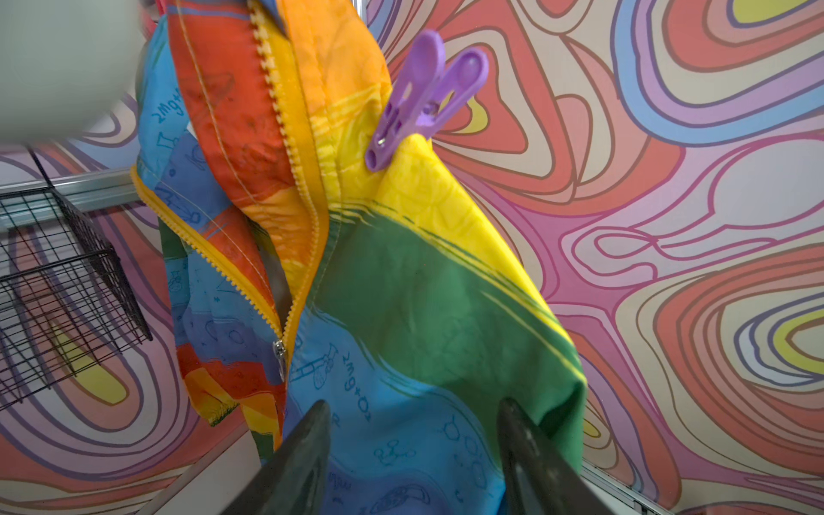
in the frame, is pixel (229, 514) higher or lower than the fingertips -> Pixel (229, 514) is lower in the frame.
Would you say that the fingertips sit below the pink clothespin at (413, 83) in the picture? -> Yes.
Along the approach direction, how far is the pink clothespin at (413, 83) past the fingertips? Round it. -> 4 centimeters in the pointing direction.
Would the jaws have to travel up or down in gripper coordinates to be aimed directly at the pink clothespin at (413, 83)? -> Move the gripper up.
